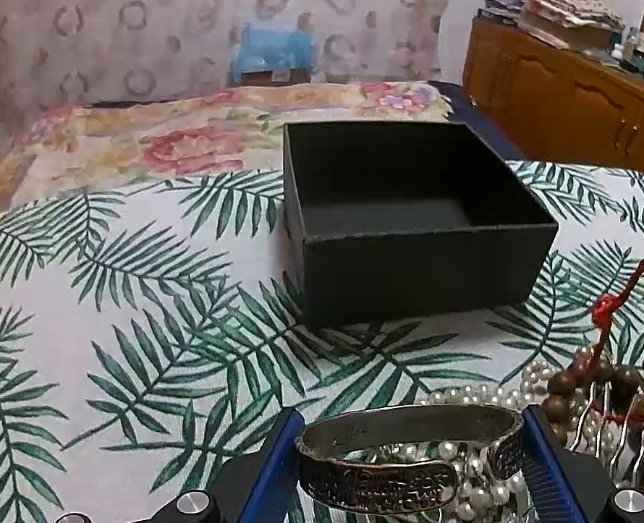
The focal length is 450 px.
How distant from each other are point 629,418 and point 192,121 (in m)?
1.243

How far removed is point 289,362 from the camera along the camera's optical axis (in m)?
0.206

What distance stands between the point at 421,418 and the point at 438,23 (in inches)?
87.84

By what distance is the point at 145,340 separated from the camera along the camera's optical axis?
0.214 m

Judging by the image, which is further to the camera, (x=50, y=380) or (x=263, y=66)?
(x=263, y=66)

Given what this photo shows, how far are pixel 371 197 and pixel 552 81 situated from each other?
160.6 centimetres

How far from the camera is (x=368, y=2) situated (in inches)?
71.71

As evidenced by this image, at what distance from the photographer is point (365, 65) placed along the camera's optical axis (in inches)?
78.71

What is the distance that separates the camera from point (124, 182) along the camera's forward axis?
3.029 ft

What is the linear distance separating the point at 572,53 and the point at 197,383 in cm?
176.3

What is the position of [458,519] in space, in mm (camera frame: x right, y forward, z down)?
(49, 144, 99)

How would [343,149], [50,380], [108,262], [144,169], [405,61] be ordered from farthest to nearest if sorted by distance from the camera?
[405,61]
[144,169]
[343,149]
[108,262]
[50,380]

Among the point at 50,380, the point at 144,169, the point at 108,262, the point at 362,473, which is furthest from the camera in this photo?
the point at 144,169

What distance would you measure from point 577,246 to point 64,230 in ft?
1.229

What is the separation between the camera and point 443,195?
31.3 cm

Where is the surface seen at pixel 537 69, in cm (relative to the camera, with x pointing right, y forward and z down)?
(84.7, 156.6, -82.3)

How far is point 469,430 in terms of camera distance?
0.116 metres

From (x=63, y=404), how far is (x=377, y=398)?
0.504ft

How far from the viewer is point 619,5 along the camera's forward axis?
1441 mm

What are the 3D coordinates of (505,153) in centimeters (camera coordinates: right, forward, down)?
(48.0, 110.0, -30.0)

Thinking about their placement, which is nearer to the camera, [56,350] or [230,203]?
[56,350]

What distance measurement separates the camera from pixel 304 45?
1867 millimetres

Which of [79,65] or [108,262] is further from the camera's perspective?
[79,65]
